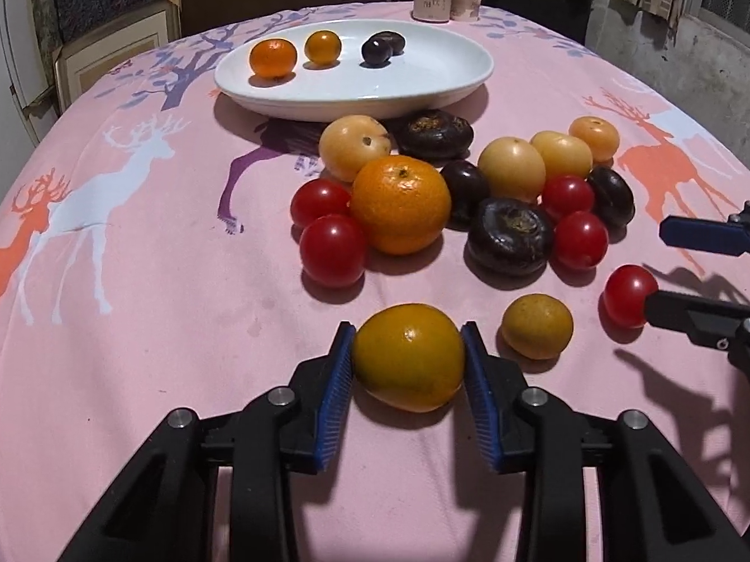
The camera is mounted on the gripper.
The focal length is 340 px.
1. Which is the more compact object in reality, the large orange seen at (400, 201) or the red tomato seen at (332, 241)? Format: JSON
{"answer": "red tomato"}
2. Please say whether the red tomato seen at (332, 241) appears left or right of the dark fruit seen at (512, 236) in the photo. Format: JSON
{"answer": "left"}
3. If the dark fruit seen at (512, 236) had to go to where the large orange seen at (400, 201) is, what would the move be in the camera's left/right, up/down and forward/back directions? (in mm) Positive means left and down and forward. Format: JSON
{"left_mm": 50, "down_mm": -14, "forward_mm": -10}
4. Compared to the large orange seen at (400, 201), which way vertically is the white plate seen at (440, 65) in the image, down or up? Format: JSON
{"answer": "up"}
